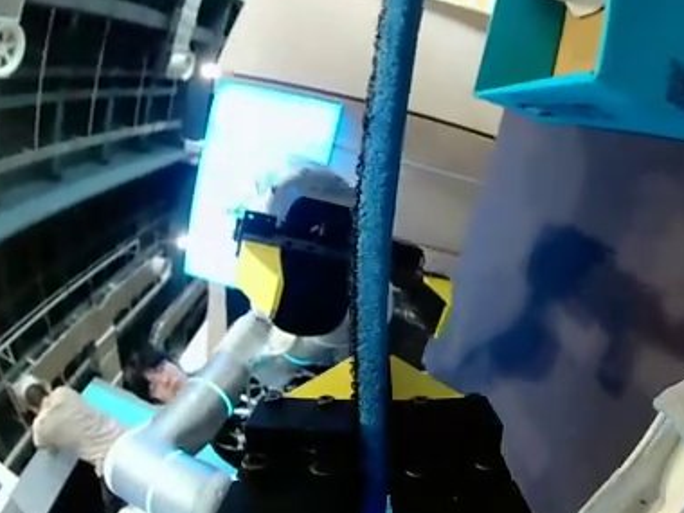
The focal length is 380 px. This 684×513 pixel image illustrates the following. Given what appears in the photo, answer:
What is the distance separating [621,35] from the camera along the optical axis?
0.648ft

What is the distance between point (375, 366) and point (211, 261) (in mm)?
1988

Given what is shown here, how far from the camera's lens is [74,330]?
4371 millimetres

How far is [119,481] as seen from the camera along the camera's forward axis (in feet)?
1.327

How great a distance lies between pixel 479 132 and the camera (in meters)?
1.767

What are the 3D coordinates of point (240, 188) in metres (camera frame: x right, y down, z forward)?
(-0.507, -0.330, 1.810)

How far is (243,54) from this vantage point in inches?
67.46

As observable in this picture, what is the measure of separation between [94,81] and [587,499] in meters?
5.460

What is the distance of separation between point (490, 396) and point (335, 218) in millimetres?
468

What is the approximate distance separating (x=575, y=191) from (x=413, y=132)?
1458mm

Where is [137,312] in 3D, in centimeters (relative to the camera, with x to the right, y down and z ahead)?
(-343.3, 99.7, 568.0)

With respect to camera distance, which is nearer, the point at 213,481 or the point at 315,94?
the point at 213,481

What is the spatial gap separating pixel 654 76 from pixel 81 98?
528.3 centimetres

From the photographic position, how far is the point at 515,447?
17.54 inches

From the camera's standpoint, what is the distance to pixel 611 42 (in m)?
0.201

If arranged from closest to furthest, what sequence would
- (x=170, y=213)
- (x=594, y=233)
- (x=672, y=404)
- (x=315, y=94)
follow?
(x=672, y=404) < (x=594, y=233) < (x=315, y=94) < (x=170, y=213)

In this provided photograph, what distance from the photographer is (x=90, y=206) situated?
14.229 feet

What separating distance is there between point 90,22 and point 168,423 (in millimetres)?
4854

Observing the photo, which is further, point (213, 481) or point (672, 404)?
point (213, 481)

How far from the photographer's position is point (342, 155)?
1.821 metres

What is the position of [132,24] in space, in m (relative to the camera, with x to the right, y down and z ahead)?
(-2.940, -3.010, 3.843)

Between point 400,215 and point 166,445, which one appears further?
point 400,215

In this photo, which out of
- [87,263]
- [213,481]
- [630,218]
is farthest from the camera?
[87,263]
